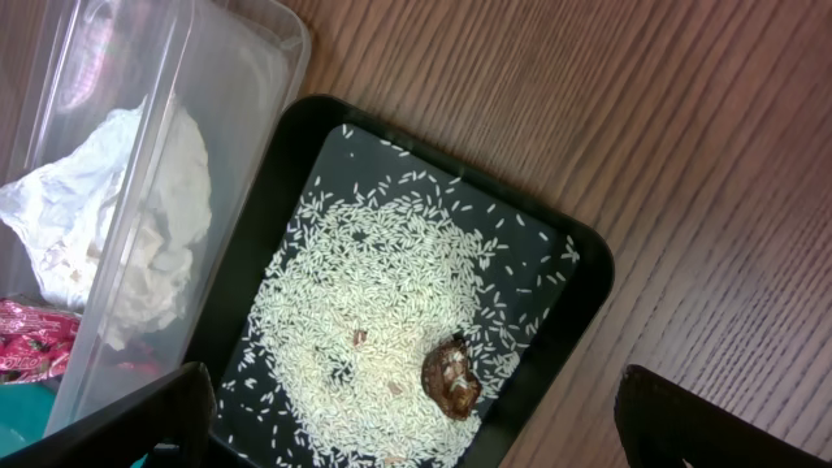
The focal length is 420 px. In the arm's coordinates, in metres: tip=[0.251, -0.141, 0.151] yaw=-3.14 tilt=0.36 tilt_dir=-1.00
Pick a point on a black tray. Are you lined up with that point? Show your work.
Black tray: pixel (319, 115)
Spot straight below the gripper: (467, 258)
Gap right in the image ≈ -0.084 m
Gap up in the image ≈ 0.081 m
Image right, in the arm's axes = (cos(yaw), sin(yaw)) = (cos(-3.14), sin(-3.14)) = (-1.000, -0.002)
Image up, in the arm's axes = (-sin(yaw), cos(yaw)) = (0.002, -1.000)
Move = gap right × image right + gap up × image up = -0.084 × (-1.000, -0.002) + 0.081 × (0.002, -1.000) = (0.084, -0.081) m
Goal = tip + move = (0.251, -0.141) + (0.084, -0.081) = (0.335, -0.222) m
Length of the move = √(0.084² + (-0.081)²) = 0.117 m
Lined up (within 0.02 m)? 0.117 ≥ 0.02, so no
